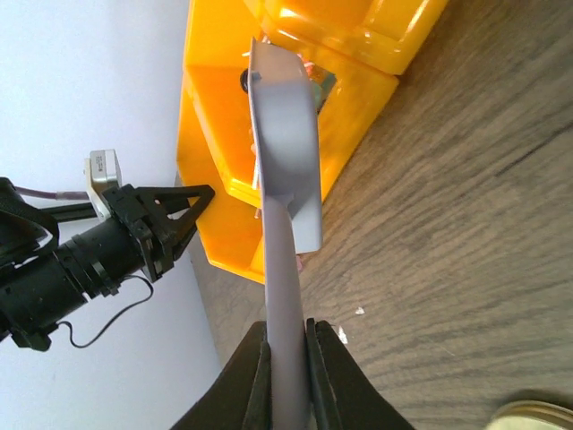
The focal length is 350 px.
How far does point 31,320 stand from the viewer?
282mm

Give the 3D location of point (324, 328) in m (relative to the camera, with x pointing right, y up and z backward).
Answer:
(0.010, -0.028, -0.085)

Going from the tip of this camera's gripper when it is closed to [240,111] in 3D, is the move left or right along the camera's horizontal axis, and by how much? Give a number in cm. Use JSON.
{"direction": "left", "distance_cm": 4.0}

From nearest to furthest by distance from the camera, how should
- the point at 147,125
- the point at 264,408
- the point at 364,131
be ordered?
the point at 264,408 → the point at 364,131 → the point at 147,125

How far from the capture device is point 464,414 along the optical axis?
0.667 ft

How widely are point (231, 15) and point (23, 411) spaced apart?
2.473ft

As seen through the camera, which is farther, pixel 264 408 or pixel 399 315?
pixel 399 315

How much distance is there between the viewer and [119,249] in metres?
0.314

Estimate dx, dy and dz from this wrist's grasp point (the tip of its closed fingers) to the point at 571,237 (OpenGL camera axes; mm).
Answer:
(116, 25, -47)

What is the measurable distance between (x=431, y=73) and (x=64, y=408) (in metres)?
0.804

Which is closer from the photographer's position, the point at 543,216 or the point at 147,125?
the point at 543,216

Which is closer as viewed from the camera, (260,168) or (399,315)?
(260,168)

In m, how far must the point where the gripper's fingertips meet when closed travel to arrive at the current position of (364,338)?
0.201

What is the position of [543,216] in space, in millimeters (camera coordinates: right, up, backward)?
(112, -1, -149)

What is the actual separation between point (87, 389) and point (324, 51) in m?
0.767

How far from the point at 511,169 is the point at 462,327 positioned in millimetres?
92

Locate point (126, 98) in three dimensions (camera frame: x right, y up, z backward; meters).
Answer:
(-0.272, 0.200, -0.597)

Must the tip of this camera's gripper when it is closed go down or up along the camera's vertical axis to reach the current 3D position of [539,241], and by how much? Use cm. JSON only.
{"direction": "up", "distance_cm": 2.3}

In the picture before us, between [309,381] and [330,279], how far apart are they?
233mm

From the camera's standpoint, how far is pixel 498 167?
16.3 cm

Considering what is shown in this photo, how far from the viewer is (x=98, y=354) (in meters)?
0.706

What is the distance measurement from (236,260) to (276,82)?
25.8cm

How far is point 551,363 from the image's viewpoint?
6.18 inches

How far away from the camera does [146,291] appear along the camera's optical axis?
2.616 ft

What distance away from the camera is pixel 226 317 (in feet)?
2.036

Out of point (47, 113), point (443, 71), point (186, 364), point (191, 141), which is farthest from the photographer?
point (186, 364)

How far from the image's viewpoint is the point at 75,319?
72.3 centimetres
